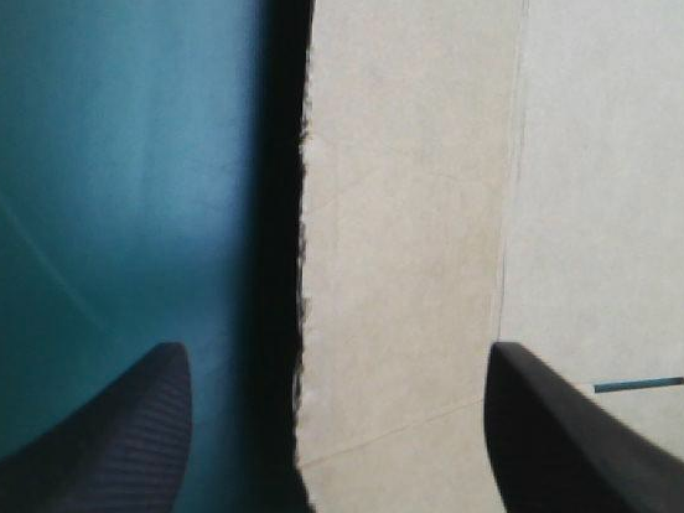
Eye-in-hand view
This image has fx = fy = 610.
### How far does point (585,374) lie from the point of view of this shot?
27 centimetres

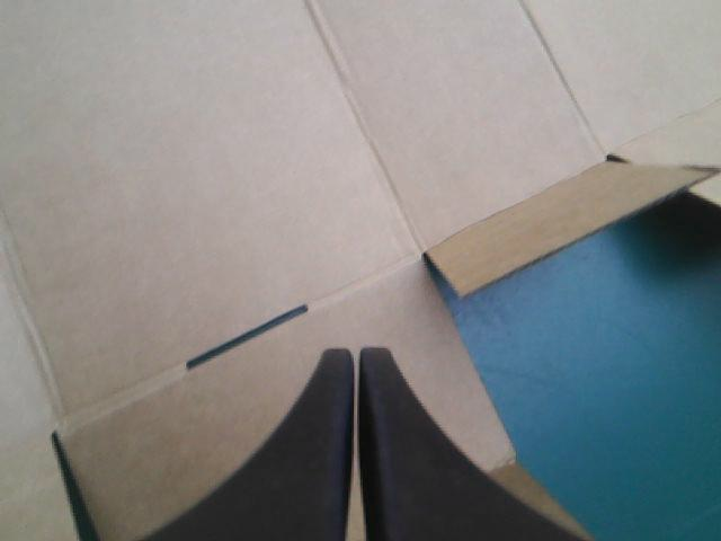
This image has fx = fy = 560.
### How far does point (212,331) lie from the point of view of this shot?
26 centimetres

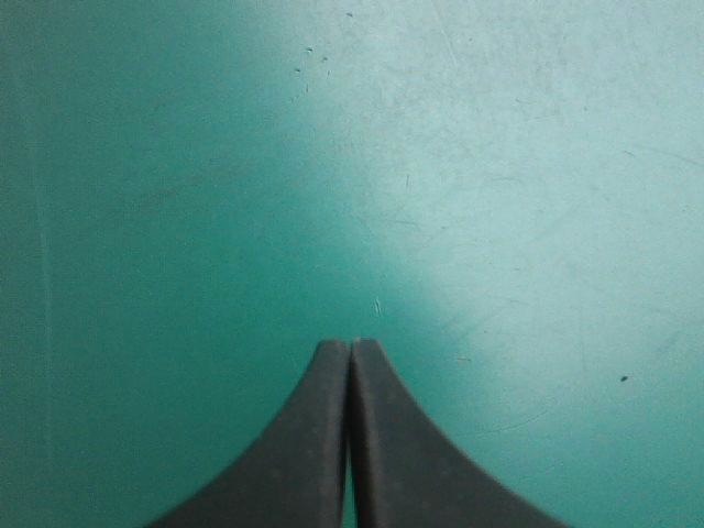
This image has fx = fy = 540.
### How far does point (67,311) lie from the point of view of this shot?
31 centimetres

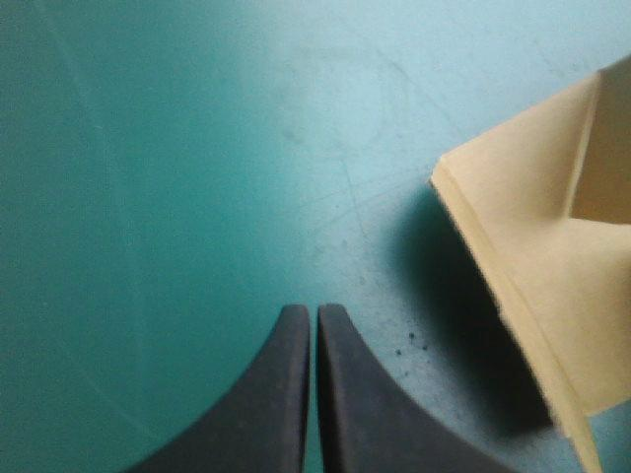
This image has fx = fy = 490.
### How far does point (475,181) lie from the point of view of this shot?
31 centimetres

